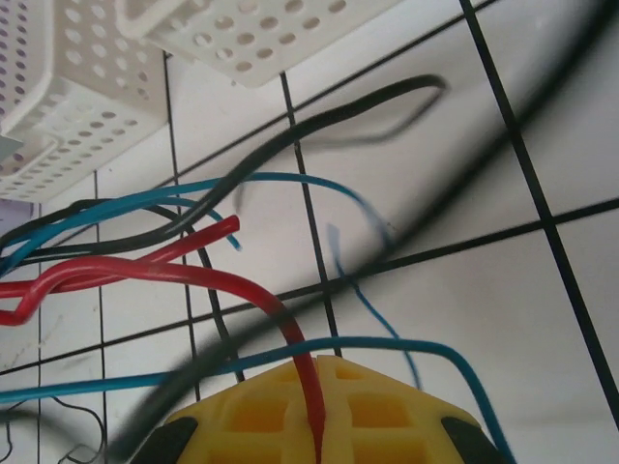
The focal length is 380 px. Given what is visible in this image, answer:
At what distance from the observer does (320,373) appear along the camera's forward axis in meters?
0.078

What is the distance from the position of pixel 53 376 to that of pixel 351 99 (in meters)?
0.328

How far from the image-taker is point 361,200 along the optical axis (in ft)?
0.610

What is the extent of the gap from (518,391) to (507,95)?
0.117 meters

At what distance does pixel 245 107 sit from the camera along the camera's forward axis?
0.237 metres

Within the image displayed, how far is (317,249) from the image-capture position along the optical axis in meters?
0.196

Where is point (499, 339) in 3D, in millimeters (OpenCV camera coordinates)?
(73, 40, 146)

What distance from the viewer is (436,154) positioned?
0.555ft

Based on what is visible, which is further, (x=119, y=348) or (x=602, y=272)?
(x=119, y=348)

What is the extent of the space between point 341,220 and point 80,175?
254 millimetres

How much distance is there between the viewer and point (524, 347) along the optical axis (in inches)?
5.58

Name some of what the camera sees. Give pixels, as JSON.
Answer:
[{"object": "red cable", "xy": [175, 273]}]

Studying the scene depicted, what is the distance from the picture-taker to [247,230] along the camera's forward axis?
223 mm

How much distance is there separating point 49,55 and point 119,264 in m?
0.204

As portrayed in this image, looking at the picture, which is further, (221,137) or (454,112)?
(221,137)

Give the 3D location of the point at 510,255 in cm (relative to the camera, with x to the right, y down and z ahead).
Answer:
(7.8, 0.8, 14.8)

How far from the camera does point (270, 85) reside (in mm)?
228

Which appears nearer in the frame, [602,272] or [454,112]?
[602,272]
